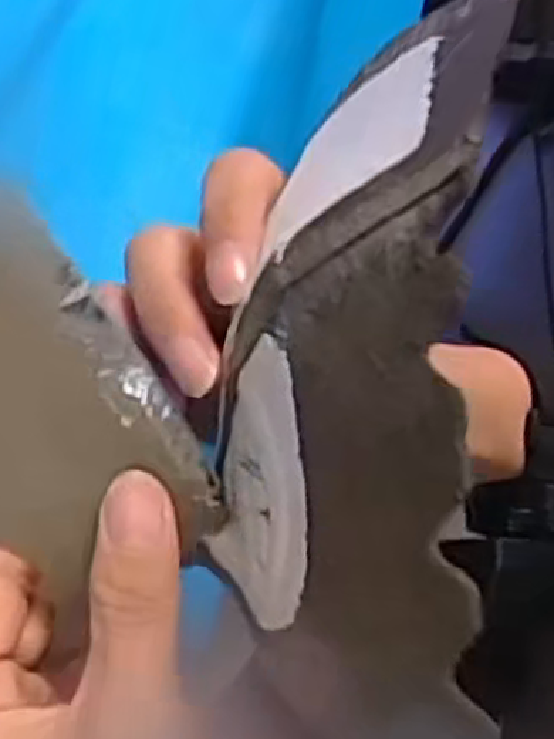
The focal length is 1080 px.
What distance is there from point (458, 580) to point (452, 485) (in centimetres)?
1.7

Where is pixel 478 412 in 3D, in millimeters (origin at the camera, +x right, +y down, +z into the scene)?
(67, 16, 368)

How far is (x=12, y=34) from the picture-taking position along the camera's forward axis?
0.542 meters

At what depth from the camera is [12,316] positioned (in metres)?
0.260

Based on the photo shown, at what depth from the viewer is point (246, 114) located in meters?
0.528

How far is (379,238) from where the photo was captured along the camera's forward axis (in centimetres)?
22.5

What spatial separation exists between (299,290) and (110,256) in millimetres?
242

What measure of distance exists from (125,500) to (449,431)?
0.274 feet

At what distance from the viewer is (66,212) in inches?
18.52

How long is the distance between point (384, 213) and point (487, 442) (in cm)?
16.0

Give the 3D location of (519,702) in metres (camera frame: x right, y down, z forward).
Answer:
(0.071, 0.098, 0.313)

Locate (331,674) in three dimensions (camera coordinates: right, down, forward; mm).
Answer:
(11, 63, 217)

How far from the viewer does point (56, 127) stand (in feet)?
1.667

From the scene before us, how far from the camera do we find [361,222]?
0.231 m

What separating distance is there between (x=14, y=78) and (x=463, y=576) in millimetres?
404

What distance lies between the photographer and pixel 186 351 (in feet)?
0.862

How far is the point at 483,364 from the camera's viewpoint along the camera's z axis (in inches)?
14.68
